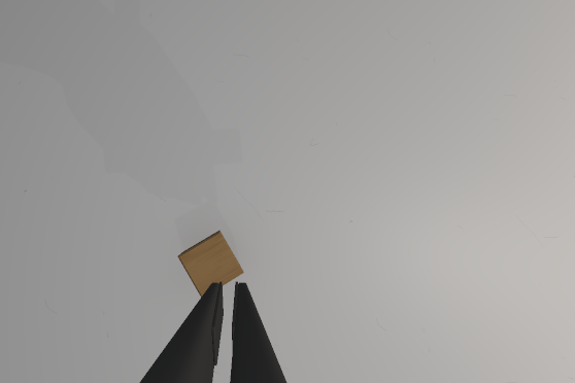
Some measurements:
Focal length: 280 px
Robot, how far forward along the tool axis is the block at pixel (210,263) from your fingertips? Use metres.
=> 0.043
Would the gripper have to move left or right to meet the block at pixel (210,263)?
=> left
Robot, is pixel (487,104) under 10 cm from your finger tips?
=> no
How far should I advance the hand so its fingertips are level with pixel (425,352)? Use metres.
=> 0.060
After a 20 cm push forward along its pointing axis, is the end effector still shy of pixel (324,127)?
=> no
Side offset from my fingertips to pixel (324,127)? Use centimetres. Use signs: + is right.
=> +6.8
